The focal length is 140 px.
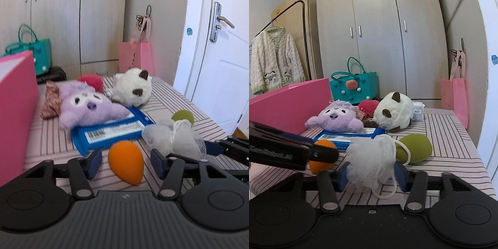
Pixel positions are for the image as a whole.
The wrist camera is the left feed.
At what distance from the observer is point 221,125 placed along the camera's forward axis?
995 mm

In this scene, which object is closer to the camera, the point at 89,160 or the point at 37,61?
the point at 89,160

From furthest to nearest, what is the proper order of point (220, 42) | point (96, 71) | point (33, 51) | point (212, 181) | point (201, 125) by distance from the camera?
point (96, 71) > point (33, 51) > point (220, 42) > point (201, 125) > point (212, 181)

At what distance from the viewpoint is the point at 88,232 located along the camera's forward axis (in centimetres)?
3.9

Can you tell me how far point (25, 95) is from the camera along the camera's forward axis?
0.192 m

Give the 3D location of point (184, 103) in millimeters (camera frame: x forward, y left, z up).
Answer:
(327, -145, 51)

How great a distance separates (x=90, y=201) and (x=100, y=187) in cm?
10.6

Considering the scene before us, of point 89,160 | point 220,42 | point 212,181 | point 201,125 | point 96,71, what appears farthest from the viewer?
point 96,71

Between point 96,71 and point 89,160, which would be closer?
point 89,160

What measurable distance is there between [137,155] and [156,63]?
68.2 cm

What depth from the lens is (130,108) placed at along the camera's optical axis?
267 mm

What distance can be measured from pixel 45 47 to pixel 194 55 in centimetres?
80.0

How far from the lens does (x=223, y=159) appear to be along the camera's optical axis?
0.192m

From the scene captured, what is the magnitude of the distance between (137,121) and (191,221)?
19.3 cm

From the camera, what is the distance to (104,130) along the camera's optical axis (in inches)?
7.95

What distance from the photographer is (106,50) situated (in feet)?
3.300

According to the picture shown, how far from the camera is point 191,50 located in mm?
526

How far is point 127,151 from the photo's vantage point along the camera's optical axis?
14.9 centimetres

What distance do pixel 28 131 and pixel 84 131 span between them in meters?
0.102

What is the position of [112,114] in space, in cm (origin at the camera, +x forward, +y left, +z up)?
(21.0, 1.8, 1.4)

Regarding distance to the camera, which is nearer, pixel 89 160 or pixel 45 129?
pixel 89 160

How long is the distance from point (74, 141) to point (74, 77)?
983 millimetres

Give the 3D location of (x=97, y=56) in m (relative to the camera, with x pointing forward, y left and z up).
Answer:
(1.008, 0.209, 0.523)
